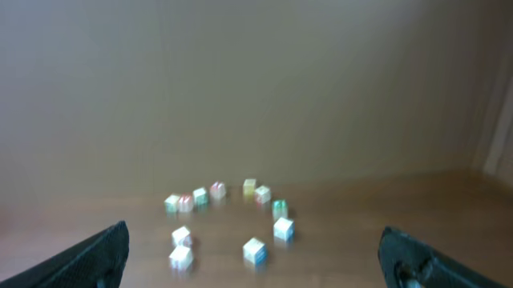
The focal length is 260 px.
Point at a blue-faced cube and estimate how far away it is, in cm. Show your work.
Location: (253, 249)
Edge pixels: (254, 238), (254, 265)
Apparent size = 265 - 238 = 27 px
Physical size ~ 4.7 cm
Depth = focal length * physical size / apparent size = 260 * 4.7 / 27 = 45.3 cm
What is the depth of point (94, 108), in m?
0.644
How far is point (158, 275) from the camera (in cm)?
48.3
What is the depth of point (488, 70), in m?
0.579
